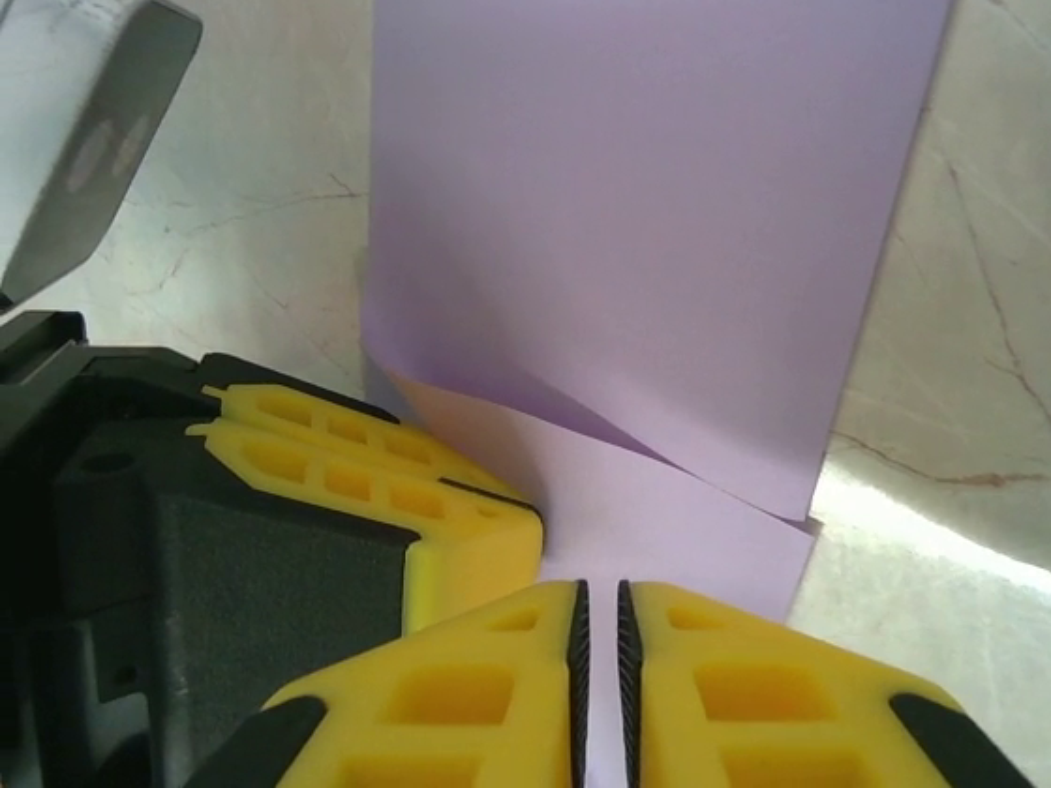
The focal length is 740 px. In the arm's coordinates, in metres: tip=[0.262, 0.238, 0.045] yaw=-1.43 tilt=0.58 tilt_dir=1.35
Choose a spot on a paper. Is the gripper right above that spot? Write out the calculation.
Paper: pixel (648, 94)
Where the gripper would land: (718, 500)
Gap right in the image ≈ -0.012 m
Gap up in the image ≈ 0.065 m
Image right, in the arm's axes = (cos(yaw), sin(yaw)) = (cos(-1.43), sin(-1.43)) = (0.140, -0.990)
Image up, in the arm's axes = (-sin(yaw), cos(yaw)) = (0.990, 0.140)
Move = gap right × image right + gap up × image up = -0.012 × (0.140, -0.990) + 0.065 × (0.990, 0.140) = (0.063, 0.021) m
Goal = tip + move = (0.262, 0.238) + (0.063, 0.021) = (0.325, 0.259) m
Length of the move = √(0.063² + 0.021²) = 0.066 m
Lined up (within 0.02 m)? 0.066 ≥ 0.02, so no
